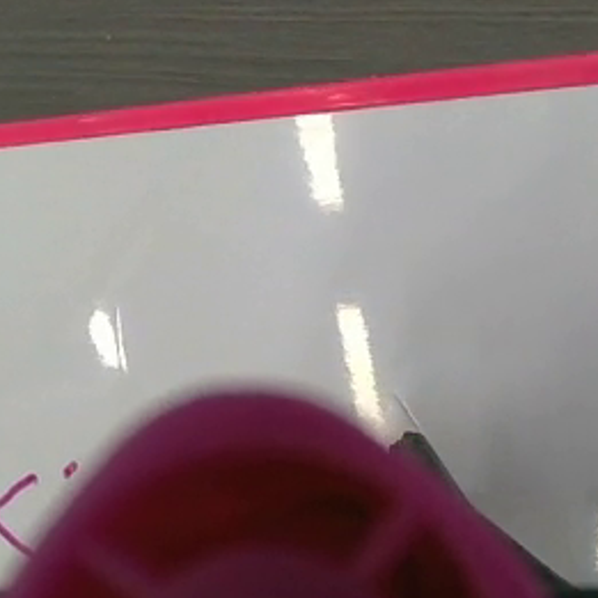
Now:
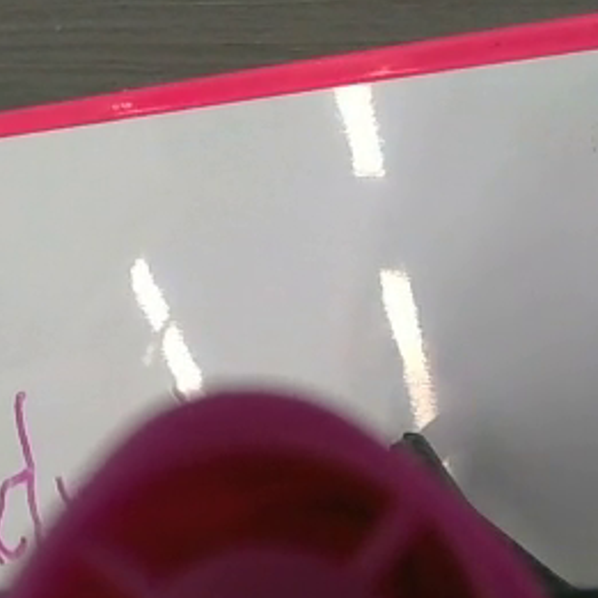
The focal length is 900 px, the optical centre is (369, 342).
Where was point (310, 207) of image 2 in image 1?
[585, 205]
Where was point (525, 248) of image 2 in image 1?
out of view
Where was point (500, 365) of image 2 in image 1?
out of view
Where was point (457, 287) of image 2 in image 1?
out of view
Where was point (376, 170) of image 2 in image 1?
out of view
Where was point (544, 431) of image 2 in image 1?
out of view
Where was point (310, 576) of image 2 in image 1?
on the gripper
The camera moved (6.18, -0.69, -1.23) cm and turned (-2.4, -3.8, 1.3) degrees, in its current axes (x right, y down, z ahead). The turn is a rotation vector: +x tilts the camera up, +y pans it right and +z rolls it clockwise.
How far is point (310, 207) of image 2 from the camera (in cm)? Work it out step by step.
In image 1: (585, 205)
Lens distortion: small
With the camera's turn undone = (585, 205) rotated by (2.4, 3.8, -1.3) degrees = (647, 158)
Parallax in x = 647 − 310 = 337 px
Pixels from centre = 647 − 369 = 278 px
Depth = (focal length × move right − pixels from centre × move ahead) ÷ parallax = (900 × 6.18 − 278 × (-1.23)) ÷ 337 = (5562 − (-341.94)) ÷ 337 = 5903.94 ÷ 337 = 17.5 cm
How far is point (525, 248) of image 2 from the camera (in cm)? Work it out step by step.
In image 1: out of view, so can't triangulate
Depth by eye ≈ 15.7 cm
